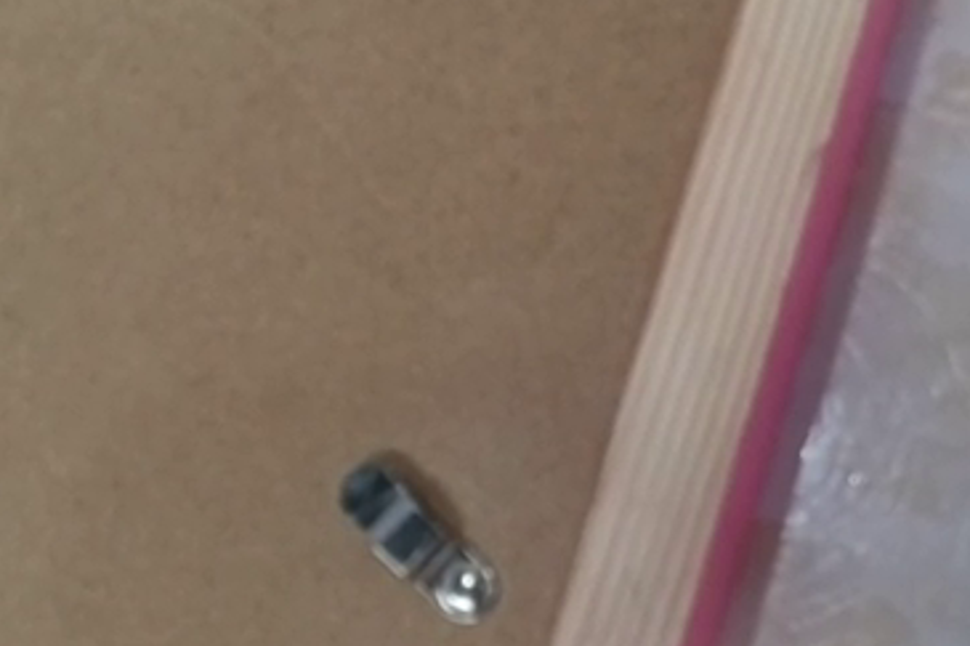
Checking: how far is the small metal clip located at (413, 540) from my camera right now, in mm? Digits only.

162

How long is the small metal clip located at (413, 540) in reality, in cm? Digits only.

2.4

